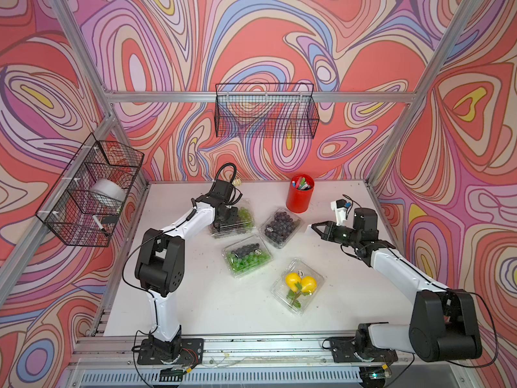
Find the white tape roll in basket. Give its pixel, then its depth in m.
(109, 188), 0.754 m
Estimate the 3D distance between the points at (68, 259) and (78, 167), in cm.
29.0
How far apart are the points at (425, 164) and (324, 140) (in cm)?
39.5
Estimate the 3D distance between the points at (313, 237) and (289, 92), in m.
0.600
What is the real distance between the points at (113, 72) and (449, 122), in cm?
116.6
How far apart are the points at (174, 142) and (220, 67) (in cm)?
38.9
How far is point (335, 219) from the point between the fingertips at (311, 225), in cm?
10.4
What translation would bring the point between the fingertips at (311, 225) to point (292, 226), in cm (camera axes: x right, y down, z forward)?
-4.9, 1.3, 12.4
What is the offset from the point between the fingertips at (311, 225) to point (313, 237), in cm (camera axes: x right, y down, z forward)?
4.9, 6.4, 15.5
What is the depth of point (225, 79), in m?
0.886
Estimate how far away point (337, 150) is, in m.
1.126
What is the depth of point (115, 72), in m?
0.855
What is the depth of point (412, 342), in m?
0.469
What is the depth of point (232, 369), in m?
0.722
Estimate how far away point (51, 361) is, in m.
0.672
